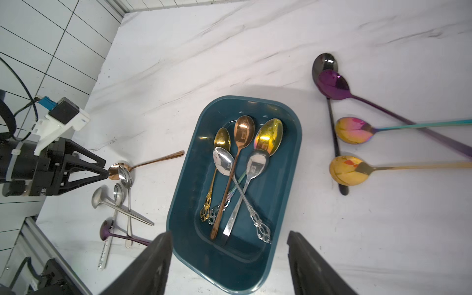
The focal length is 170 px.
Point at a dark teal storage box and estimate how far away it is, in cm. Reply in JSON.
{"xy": [230, 260], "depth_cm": 25.8}
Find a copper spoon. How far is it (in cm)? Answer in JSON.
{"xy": [153, 160], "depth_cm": 38.4}
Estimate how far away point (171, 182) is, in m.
0.352
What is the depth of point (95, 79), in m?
0.590
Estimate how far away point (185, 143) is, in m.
0.361
